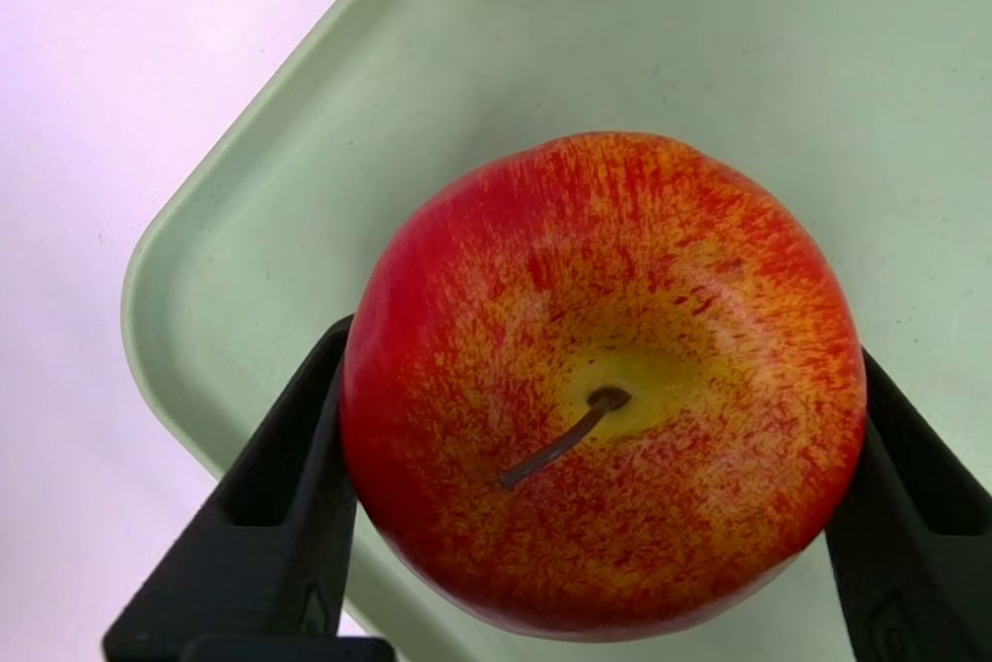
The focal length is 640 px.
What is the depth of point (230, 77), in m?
0.151
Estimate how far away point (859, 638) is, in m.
0.081
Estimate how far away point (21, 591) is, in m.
0.175
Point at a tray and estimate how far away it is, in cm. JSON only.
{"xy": [936, 121], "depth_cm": 13.0}
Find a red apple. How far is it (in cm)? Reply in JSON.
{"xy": [602, 267], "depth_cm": 6.9}
